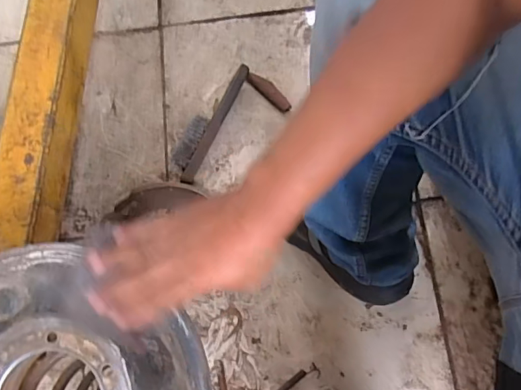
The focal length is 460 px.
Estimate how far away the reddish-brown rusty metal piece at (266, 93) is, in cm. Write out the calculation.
Edges: (247, 72), (290, 110)
True size across the view ≈ 10.1 cm
Apparent size = √((290 − 247)² + (110 − 72)²) = 57 px
Distance = focal length × true size / apparent size = 460 × 10.1 / 57 = 81.5 cm
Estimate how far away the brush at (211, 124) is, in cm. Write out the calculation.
Edges: (245, 65), (184, 183)
True size across the view ≈ 22.8 cm
Apparent size = √((245 − 184)² + (183 − 65)²) = 133 px
Distance = focal length × true size / apparent size = 460 × 22.8 / 133 = 78.9 cm
